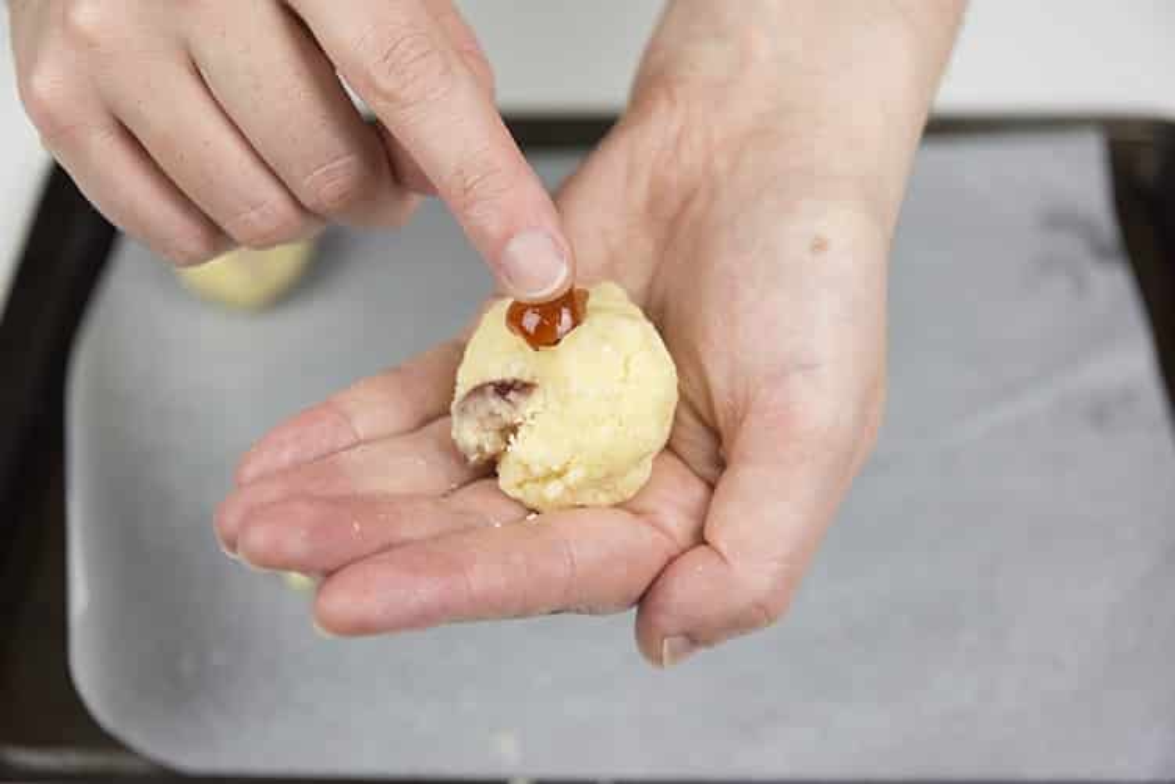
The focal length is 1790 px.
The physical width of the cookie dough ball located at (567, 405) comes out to 40 millimeters.
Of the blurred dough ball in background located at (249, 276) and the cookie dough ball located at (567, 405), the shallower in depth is the cookie dough ball.
